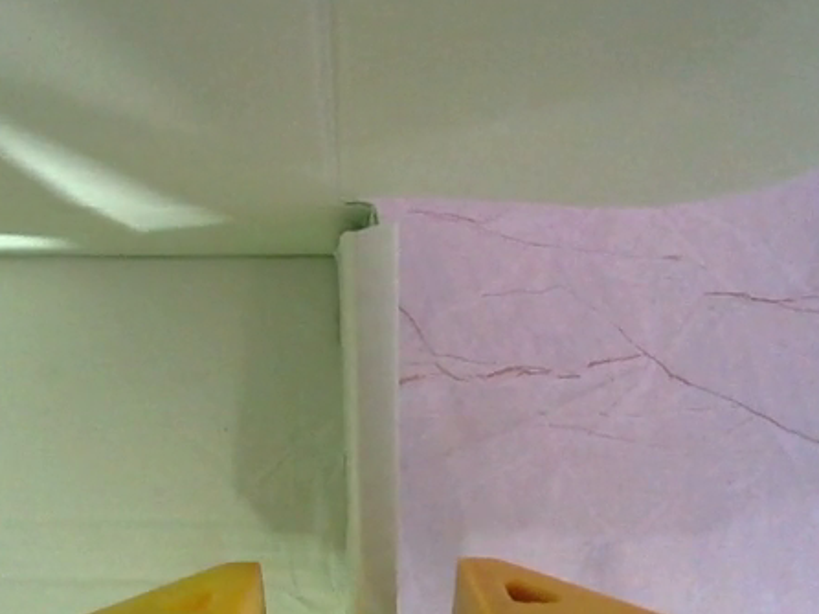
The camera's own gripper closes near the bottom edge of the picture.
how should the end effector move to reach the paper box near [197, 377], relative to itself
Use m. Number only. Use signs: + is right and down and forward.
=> -0.028, -0.009, 0.042
